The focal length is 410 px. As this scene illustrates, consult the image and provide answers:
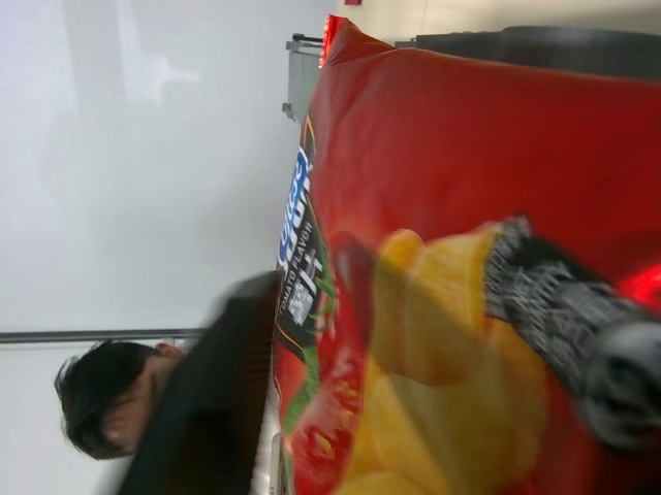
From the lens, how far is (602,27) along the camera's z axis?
15.3 centimetres

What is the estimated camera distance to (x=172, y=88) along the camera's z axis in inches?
31.87

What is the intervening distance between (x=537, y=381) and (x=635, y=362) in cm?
1.3

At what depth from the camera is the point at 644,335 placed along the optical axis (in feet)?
0.177

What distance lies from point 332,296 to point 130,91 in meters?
0.878

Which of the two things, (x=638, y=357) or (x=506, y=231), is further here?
(x=506, y=231)

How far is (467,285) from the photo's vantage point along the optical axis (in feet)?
0.247

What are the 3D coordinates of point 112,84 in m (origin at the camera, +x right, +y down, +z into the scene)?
(-0.431, -0.325, 0.793)

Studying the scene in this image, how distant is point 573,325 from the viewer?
2.49 inches

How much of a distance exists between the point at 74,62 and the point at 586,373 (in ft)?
3.153

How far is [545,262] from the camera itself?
7.1 centimetres

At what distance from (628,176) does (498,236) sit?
25 mm

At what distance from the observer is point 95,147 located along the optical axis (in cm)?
83.6

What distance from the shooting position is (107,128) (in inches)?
32.46

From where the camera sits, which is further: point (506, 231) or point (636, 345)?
point (506, 231)

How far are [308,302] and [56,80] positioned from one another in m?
0.924

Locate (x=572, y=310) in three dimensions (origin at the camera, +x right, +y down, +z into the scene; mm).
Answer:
(38, 10, 64)

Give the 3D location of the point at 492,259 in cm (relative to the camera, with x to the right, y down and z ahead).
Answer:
(3.0, 0.2, 7.6)

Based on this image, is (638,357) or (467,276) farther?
(467,276)

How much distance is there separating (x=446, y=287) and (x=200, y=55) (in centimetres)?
85.8

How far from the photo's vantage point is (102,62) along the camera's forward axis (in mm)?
776
